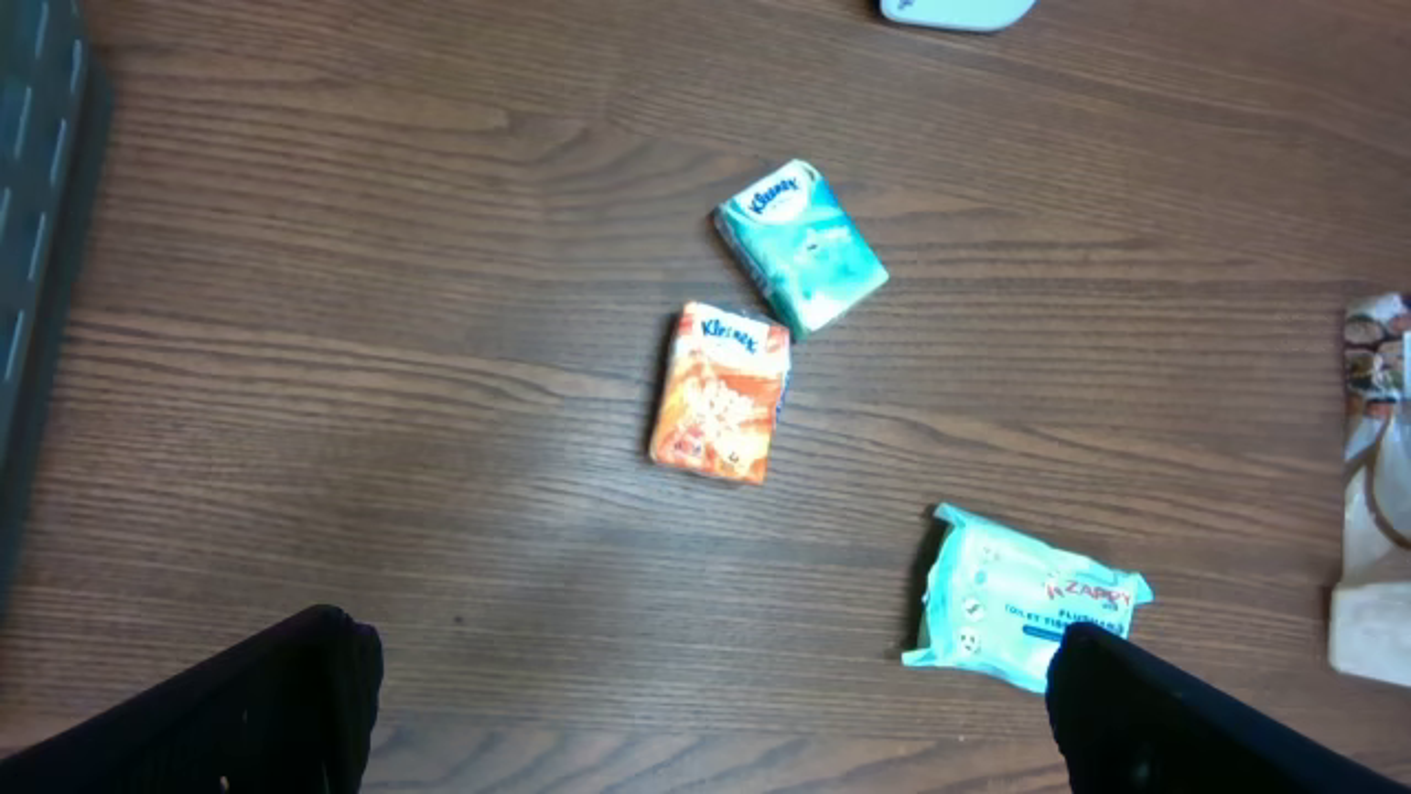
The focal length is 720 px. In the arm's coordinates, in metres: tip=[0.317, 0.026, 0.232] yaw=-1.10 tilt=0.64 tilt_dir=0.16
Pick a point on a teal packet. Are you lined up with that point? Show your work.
Teal packet: pixel (1010, 587)
Going straight down, the gripper lands at: (589, 549)
Error right in the picture ≈ 0.200 m
Error up in the picture ≈ -0.017 m
Picture right, in the arm's axes = (cos(yaw), sin(yaw)) = (cos(-1.10), sin(-1.10)) = (0.454, -0.891)
Picture up, in the arm's axes = (-sin(yaw), cos(yaw)) = (0.891, 0.454)
Move = error right × picture right + error up × picture up = 0.200 × (0.454, -0.891) + (-0.017) × (0.891, 0.454) = (0.076, -0.186) m
Target = tip + move = (0.317, 0.026) + (0.076, -0.186) = (0.393, -0.160) m
Distance to move = √(0.076² + (-0.186)²) = 0.201 m
Lined up (within 0.02 m)? 0.201 ≥ 0.02, so no
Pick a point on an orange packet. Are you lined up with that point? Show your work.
Orange packet: pixel (728, 367)
Going straight down, the gripper lands at: (589, 549)
Error right in the picture ≈ 0.056 m
Error up in the picture ≈ 0.081 m
Picture right, in the arm's axes = (cos(yaw), sin(yaw)) = (cos(-1.10), sin(-1.10)) = (0.454, -0.891)
Picture up, in the arm's axes = (-sin(yaw), cos(yaw)) = (0.891, 0.454)
Move = error right × picture right + error up × picture up = 0.056 × (0.454, -0.891) + 0.081 × (0.891, 0.454) = (0.098, -0.013) m
Target = tip + move = (0.317, 0.026) + (0.098, -0.013) = (0.415, 0.013) m
Distance to move = √(0.098² + (-0.013)²) = 0.099 m
Lined up (within 0.02 m)? 0.099 ≥ 0.02, so no
